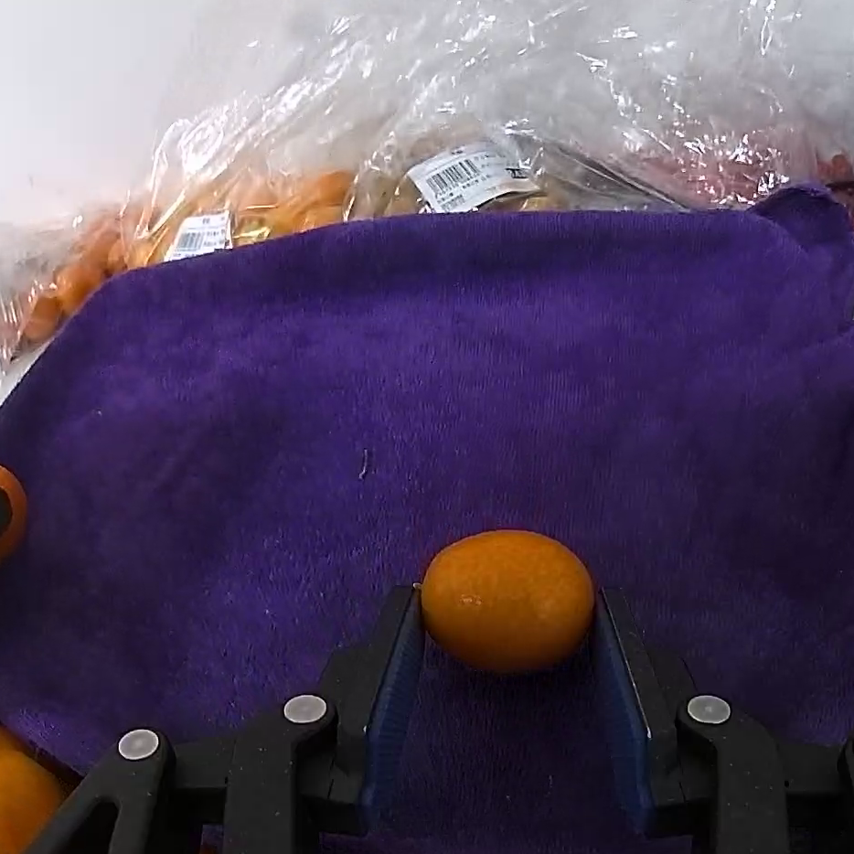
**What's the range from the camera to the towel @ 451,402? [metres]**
Around 0.183 metres.

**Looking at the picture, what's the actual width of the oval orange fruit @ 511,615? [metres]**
Close to 0.035 metres.

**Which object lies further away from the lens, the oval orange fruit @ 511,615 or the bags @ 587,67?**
The bags is the more distant one.

